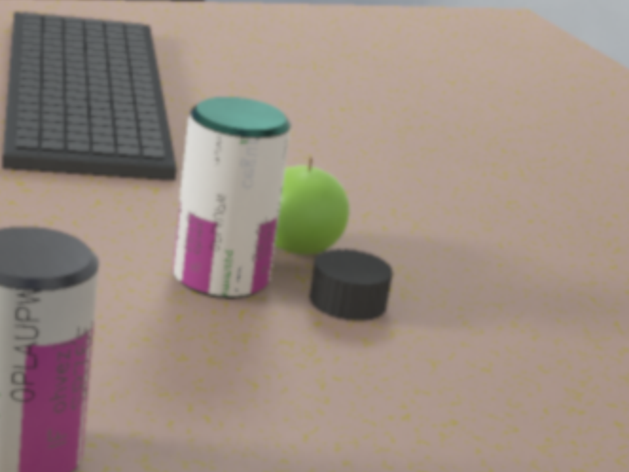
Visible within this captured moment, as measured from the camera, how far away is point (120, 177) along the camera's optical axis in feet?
3.763

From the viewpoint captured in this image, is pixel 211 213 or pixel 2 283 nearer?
pixel 2 283

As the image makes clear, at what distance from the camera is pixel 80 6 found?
153.2cm

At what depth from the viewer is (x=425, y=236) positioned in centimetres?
112.9

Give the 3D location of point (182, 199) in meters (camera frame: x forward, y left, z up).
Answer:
(0.977, 0.086, 0.024)

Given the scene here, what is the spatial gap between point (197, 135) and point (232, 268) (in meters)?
0.091

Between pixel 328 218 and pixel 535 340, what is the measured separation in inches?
6.63

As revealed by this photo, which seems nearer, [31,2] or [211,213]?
[211,213]

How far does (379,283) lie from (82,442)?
0.269 m

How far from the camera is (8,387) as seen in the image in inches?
28.92

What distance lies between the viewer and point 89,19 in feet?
4.727

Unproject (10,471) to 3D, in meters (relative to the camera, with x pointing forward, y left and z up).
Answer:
(0.755, 0.153, -0.119)

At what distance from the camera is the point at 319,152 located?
4.124ft

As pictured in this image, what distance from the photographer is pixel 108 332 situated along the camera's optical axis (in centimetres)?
92.6

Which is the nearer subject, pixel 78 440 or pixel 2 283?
pixel 2 283

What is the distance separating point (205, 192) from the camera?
3.136 feet

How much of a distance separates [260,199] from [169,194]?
18.8cm
